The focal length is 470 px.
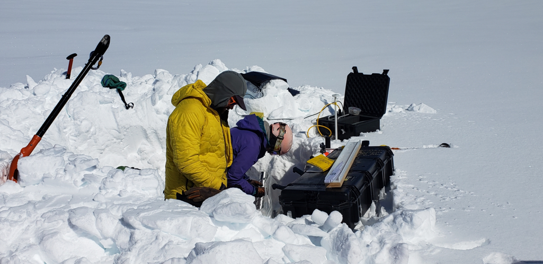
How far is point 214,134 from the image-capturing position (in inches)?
125

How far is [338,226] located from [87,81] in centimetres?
419

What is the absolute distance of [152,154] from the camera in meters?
5.57

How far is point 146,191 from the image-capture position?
2.97 metres

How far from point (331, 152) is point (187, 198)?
1.24m

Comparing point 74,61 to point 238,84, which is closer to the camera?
point 238,84

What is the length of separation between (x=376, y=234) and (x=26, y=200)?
2090mm

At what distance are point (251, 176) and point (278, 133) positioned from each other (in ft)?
3.84

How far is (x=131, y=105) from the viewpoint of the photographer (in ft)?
17.7

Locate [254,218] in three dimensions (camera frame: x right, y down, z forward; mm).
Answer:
(-96, 472, 2596)

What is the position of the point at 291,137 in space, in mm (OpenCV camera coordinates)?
(163, 45, 3839)

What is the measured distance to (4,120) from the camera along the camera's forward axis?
4.73 meters

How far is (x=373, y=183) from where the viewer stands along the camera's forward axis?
326 cm

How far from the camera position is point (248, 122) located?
3.60 metres

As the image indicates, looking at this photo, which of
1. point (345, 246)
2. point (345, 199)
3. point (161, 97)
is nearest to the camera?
point (345, 246)

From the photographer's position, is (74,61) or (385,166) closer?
(385,166)

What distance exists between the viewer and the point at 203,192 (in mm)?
3032

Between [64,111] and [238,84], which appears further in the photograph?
[64,111]

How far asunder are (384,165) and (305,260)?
1.44 meters

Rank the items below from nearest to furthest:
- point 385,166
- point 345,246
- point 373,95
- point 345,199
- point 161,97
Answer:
1. point 345,246
2. point 345,199
3. point 385,166
4. point 373,95
5. point 161,97

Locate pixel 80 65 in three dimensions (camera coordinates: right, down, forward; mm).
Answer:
(-3511, -1224, 8668)

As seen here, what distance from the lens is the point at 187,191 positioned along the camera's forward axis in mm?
3092

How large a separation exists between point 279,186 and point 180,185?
0.67 metres
